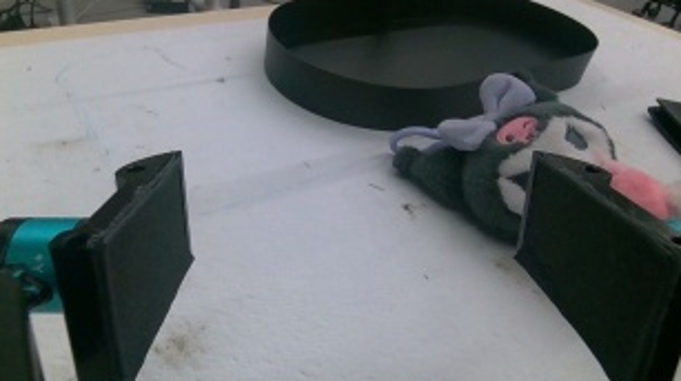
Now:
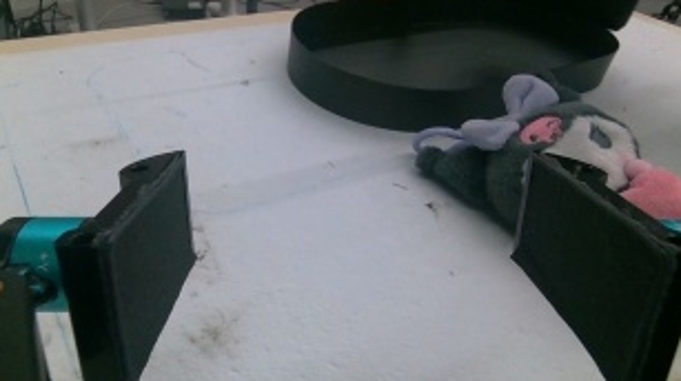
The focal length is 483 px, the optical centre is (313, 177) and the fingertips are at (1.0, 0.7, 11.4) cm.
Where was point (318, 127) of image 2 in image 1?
[294, 126]
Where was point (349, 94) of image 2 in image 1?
[326, 92]
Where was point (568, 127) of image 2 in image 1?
[544, 127]
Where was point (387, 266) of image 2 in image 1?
[361, 270]
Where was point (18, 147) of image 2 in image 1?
out of view
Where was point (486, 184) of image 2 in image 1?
[463, 185]
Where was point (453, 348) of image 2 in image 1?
[427, 355]
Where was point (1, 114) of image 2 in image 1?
out of view
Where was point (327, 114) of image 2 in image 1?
[303, 112]
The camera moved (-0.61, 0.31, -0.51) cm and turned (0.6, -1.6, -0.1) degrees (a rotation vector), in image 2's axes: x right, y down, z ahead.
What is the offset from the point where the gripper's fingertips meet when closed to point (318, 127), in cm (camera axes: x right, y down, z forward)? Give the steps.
Match in image 1: (294, 126)
Lens distortion: small
Without the rotation = (294, 126) rotated by (-0.6, 1.6, 0.1) degrees = (308, 131)
Parallax in x = 308 - 318 = -10 px
Pixels from centre = 308 - 313 = -5 px
Depth = (focal length * move right - pixels from centre * move ahead) / parallax = (483 * (-0.61) - (-5) * (-0.51)) / (-10) = (-294.63 - 2.55) / (-10) = -297.18 / (-10) = 29.7 cm
Right of the camera = (x - centre x) * depth / focal length = (318 - 313) * 29.7 / 483 = 0.3 cm
Down from the camera = (y - centre y) * depth / focal length = (127 - 177) * 29.7 / 483 = -3.1 cm
Offset = (right, down, depth) - fingertips = (0.3, -3.1, 29.7) - (1.0, 0.7, 11.4) = (-0.7, -3.8, 18.3) cm
Between the fingers? no
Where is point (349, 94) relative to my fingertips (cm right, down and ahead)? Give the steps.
Match in image 1: (326, 92)
Lens distortion: small
Without the rotation = (326, 92) rotated by (-0.6, 1.6, 0.1) degrees = (340, 97)
Parallax in x = 340 - 349 = -9 px, too small to triangulate
Estimated depth: about 29.2 cm
Right of the camera = (x - centre x) * depth / focal length = (349 - 313) * 29.2 / 483 = 2.2 cm
Down from the camera = (y - centre y) * depth / focal length = (94 - 177) * 29.2 / 483 = -5.0 cm
Offset = (right, down, depth) - fingertips = (2.2, -5.0, 29.2) - (1.0, 0.7, 11.4) = (1.2, -5.7, 17.8) cm
Between the fingers? no
